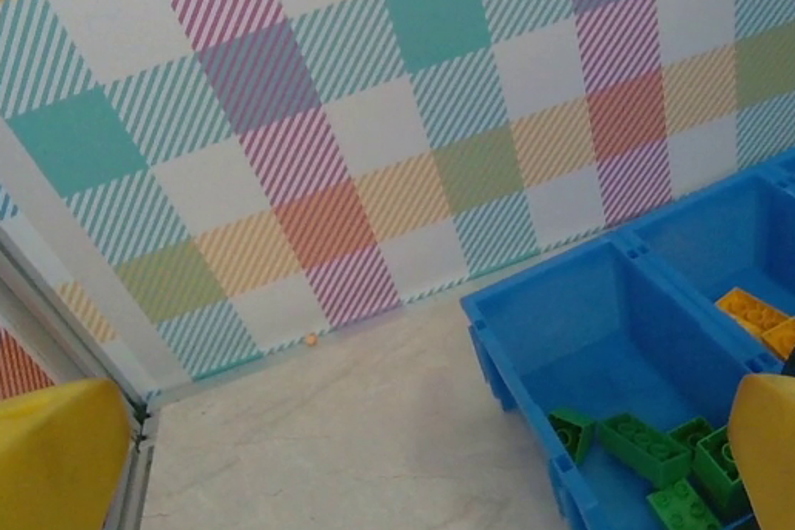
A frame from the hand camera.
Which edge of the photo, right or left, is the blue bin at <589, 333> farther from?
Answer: Left
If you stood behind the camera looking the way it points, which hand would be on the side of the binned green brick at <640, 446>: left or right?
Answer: Right
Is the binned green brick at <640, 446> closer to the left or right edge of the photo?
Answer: Right
